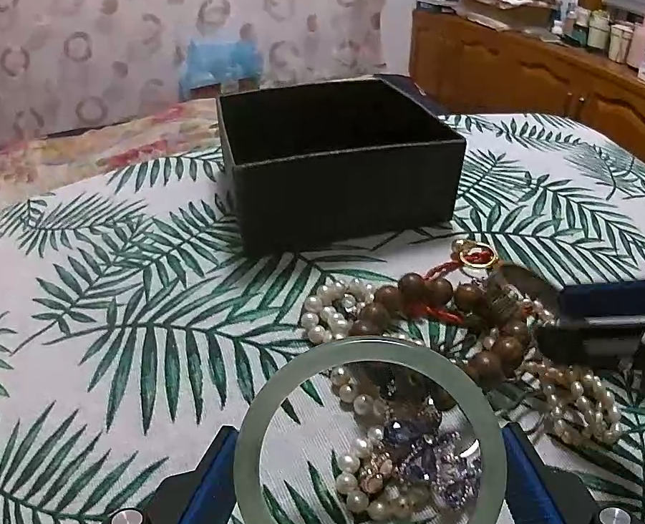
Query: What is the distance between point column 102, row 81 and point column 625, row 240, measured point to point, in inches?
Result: 82.4 inches
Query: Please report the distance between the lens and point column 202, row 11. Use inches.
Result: 68.4 inches
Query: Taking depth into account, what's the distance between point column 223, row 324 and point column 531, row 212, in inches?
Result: 8.4 inches
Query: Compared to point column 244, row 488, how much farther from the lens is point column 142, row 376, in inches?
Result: 3.2 inches
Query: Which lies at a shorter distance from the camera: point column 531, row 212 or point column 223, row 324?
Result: point column 223, row 324
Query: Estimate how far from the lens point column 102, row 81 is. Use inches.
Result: 68.1 inches
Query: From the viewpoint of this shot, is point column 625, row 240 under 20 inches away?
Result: yes
